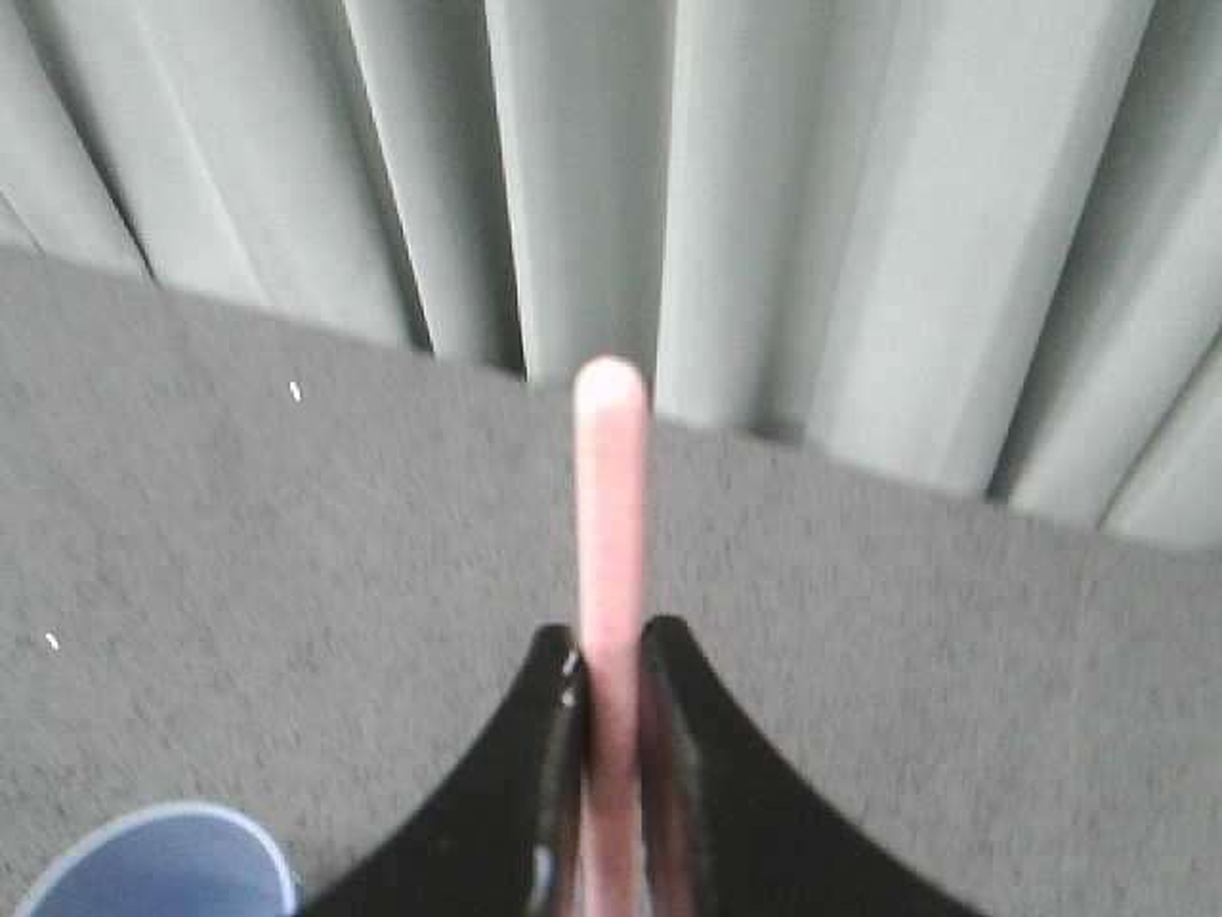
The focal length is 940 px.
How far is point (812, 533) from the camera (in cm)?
47.8
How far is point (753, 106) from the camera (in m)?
0.410
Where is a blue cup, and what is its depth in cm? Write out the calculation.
Location: (176, 858)
Opposite edges: (56, 859), (285, 859)
Size in the image = 285 - 56 = 229 px
True size ≈ 6.5 cm
Distance = focal length × true size / size in the image = 940 × 6.5 / 229 = 26.7 cm
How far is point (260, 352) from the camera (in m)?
0.592
